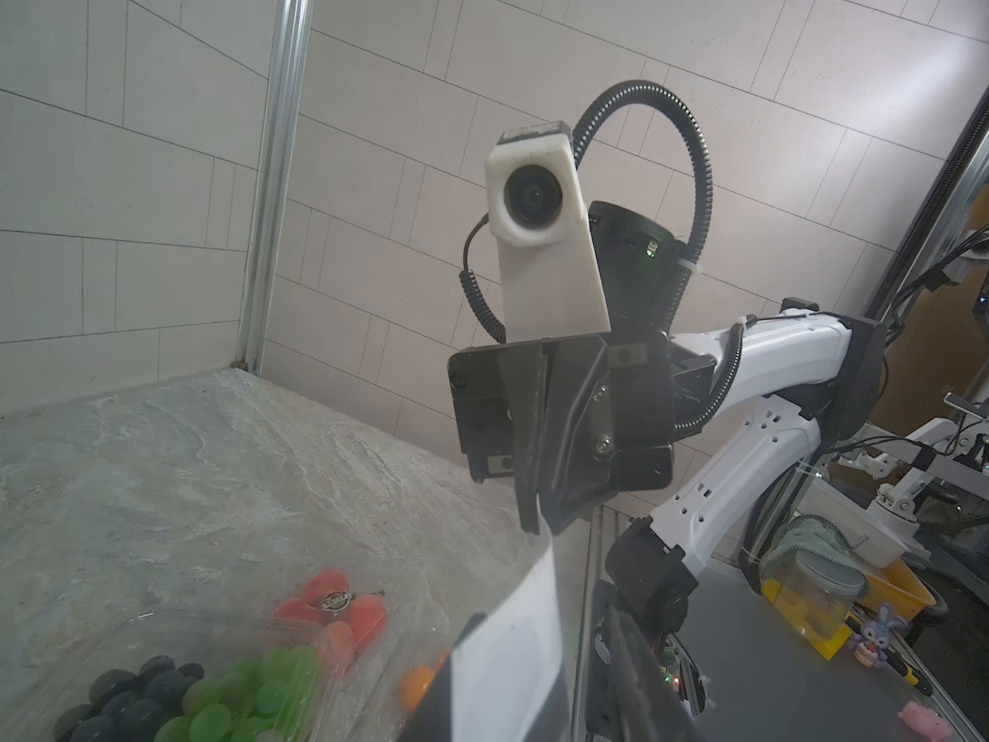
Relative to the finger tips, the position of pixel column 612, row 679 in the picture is lower.
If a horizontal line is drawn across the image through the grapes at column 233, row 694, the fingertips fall above it.
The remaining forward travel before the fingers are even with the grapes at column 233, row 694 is 79mm.
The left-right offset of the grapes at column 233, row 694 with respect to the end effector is 188mm left.
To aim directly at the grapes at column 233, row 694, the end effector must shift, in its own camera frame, down.
